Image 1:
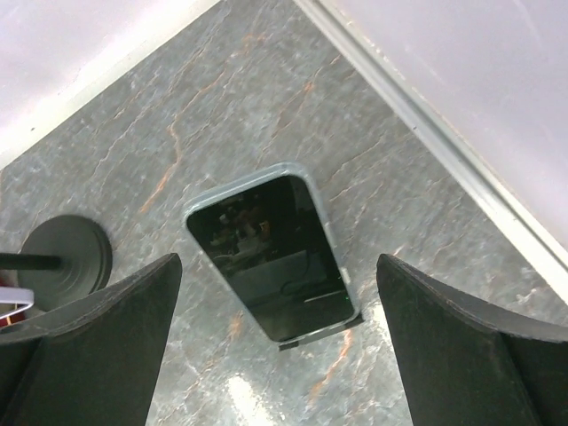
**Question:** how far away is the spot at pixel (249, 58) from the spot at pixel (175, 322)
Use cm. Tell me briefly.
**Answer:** ~31.0cm

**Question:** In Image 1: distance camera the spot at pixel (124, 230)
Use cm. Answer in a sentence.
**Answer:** I'd say 39.4cm.

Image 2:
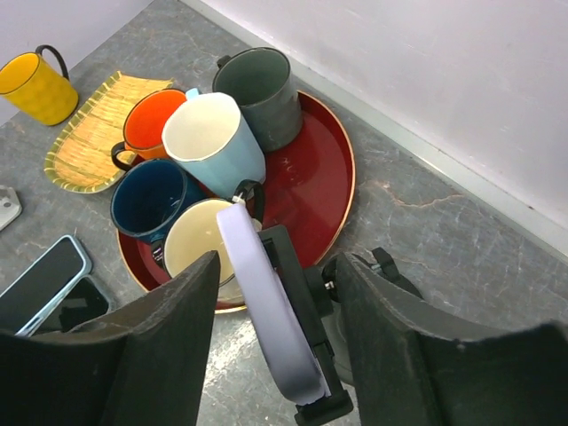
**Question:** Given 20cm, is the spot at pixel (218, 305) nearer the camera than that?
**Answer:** no

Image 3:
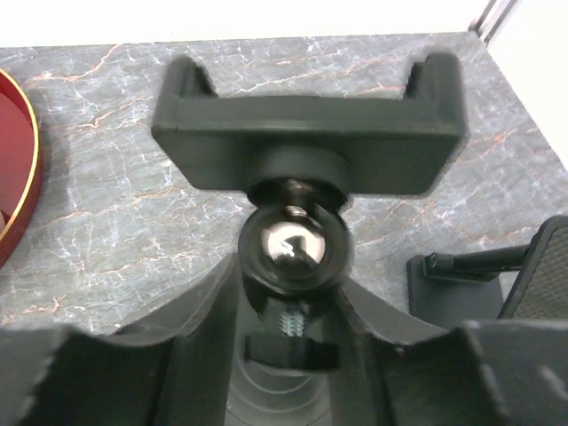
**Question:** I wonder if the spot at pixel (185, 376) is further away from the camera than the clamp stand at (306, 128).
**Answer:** no

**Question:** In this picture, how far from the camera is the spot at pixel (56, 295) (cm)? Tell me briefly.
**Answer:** Maybe 23.7cm.

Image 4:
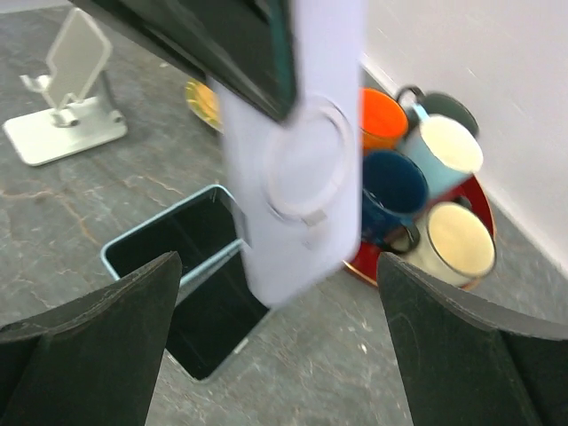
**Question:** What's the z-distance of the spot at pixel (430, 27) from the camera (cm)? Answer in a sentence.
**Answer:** It's about 54.1cm away.

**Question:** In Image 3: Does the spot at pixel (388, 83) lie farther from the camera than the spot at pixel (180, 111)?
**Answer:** yes

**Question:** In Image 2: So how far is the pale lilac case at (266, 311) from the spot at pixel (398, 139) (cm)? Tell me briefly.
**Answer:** roughly 34.9cm

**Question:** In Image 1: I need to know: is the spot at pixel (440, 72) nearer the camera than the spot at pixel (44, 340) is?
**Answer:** no

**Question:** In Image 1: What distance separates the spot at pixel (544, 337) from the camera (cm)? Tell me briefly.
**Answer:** Around 6.1cm.

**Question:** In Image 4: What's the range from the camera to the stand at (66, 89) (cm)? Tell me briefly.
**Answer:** About 33.6cm.

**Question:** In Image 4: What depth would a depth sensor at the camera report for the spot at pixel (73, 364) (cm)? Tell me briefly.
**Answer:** 7.4cm.

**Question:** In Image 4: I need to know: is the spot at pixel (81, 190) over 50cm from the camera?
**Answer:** no

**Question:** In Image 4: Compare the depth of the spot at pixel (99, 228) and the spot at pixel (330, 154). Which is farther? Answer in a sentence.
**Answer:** The spot at pixel (99, 228) is more distant.

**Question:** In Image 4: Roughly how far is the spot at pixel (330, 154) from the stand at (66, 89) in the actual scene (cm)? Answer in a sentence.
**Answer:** My estimate is 30.3cm.

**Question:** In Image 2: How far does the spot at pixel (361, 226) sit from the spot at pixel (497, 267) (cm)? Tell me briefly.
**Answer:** 13.0cm

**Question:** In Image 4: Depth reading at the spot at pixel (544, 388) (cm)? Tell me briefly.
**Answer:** 5.7cm, roughly.

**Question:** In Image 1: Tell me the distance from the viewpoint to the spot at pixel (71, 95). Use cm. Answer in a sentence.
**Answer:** It's roughly 44.6cm from the lens.

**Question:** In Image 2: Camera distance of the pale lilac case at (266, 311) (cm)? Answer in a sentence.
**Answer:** The pale lilac case at (266, 311) sits about 11.2cm away.

